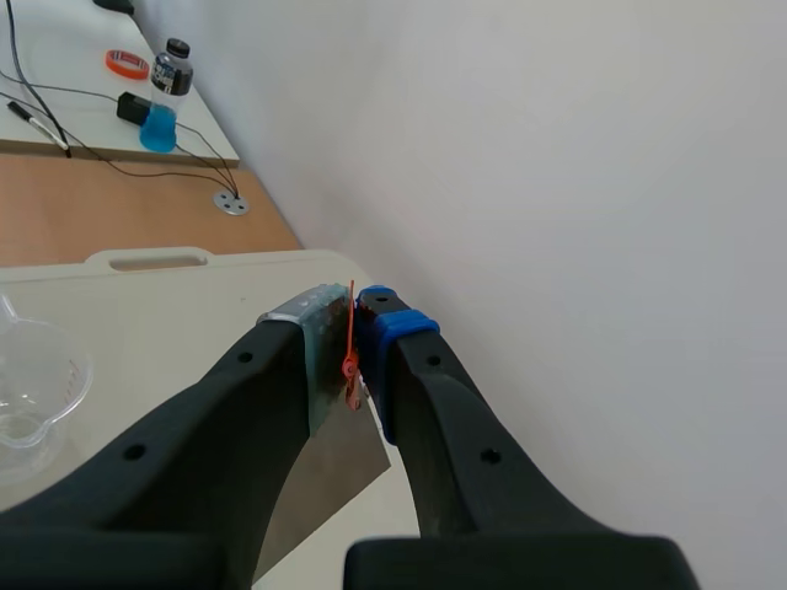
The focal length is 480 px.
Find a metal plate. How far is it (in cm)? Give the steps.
Location: (230, 203)
Edge pixels: (213, 198), (249, 209)
Apparent size = sqrt((249 - 213)^2 + (209 - 198)^2) = 38 px
True size: about 7.4 cm
Distance = focal length * true size / apparent size = 480 * 7.4 / 38 = 93.5 cm
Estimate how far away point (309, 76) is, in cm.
92.7
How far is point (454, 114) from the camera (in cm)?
71.2
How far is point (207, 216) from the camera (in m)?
0.921
